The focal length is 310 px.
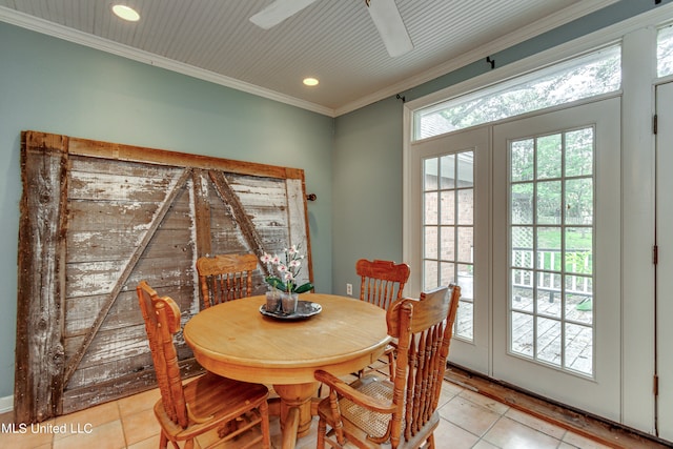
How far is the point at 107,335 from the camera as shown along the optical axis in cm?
231

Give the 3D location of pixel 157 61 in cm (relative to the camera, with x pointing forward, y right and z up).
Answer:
(271, -157, 143)

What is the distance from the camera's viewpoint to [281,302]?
5.85ft

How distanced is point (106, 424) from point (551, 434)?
2.83 meters

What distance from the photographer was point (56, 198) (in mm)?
2197

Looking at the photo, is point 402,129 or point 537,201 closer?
point 537,201

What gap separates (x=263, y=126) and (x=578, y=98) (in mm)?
2796

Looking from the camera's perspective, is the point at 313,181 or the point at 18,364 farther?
the point at 313,181

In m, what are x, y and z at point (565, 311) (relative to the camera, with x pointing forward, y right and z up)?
(2.18, 1.61, -0.62)

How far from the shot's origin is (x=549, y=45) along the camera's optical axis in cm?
223

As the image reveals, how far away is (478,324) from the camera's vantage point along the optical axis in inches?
103

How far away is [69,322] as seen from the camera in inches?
86.0

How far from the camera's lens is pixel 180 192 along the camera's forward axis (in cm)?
274

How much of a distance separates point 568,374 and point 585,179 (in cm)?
136

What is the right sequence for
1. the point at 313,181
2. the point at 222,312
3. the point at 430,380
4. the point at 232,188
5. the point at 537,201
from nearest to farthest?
the point at 430,380 < the point at 222,312 < the point at 537,201 < the point at 232,188 < the point at 313,181

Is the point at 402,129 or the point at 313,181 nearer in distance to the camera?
the point at 402,129

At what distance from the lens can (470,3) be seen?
204 cm

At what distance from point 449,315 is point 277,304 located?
97 cm

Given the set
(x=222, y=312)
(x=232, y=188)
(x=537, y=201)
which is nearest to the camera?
(x=222, y=312)

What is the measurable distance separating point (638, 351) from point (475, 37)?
2.42m

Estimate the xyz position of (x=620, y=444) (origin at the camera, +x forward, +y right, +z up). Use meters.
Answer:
(1.82, 1.67, -1.29)

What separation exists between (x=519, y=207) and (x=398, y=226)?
117cm

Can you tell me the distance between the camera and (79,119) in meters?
2.39
